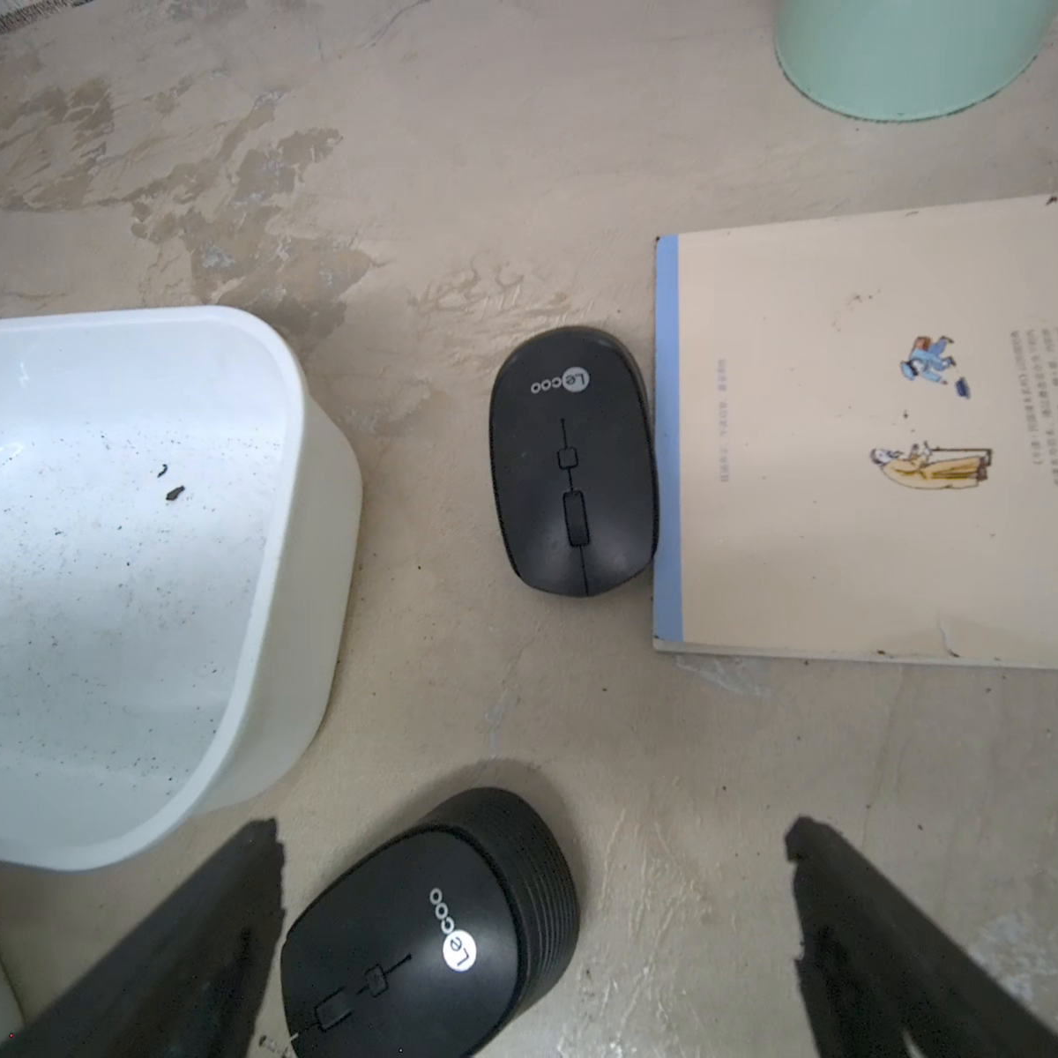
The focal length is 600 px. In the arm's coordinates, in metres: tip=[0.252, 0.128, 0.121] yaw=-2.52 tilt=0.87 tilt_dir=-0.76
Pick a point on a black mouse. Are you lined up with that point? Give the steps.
Black mouse: pixel (571, 424)
Spot straight below the gripper: (610, 822)
Error right in the picture ~ -0.005 m
Error up in the picture ~ 0.119 m
Picture right, in the arm's axes = (cos(yaw), sin(yaw)) = (cos(-2.52), sin(-2.52)) = (-0.813, -0.582)
Picture up, in the arm's axes = (-sin(yaw), cos(yaw)) = (0.582, -0.813)
Move = error right * picture right + error up * picture up = -0.005 * (-0.813, -0.582) + 0.119 * (0.582, -0.813) = (0.073, -0.094) m
New position = tip + move = (0.252, 0.128) + (0.073, -0.094) = (0.325, 0.034) m
Length of the move = sqrt(0.073**2 + (-0.094)**2) = 0.119 m
Lined up (within 0.02 m)? 0.119 >= 0.02, so no
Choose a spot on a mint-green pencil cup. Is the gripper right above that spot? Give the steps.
Mint-green pencil cup: pixel (889, 60)
Spot straight below the gripper: (610, 822)
Error right in the picture ~ 0.123 m
Error up in the picture ~ 0.254 m
Picture right, in the arm's axes = (cos(yaw), sin(yaw)) = (cos(-2.52), sin(-2.52)) = (-0.813, -0.582)
Picture up, in the arm's axes = (-sin(yaw), cos(yaw)) = (0.582, -0.813)
Move = error right * picture right + error up * picture up = 0.123 * (-0.813, -0.582) + 0.254 * (0.582, -0.813) = (0.048, -0.278) m
New position = tip + move = (0.252, 0.128) + (0.048, -0.278) = (0.300, -0.150) m
Length of the move = sqrt(0.048**2 + (-0.278)**2) = 0.282 m
Lined up (within 0.02 m)? 0.282 >= 0.02, so no
